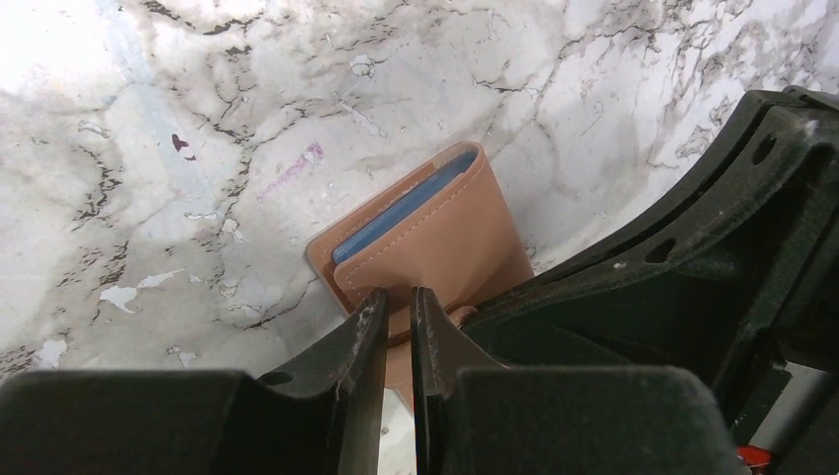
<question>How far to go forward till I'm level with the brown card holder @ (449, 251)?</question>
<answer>Roughly 0.7 inches.</answer>
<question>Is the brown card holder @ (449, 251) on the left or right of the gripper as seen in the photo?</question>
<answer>Right.</answer>
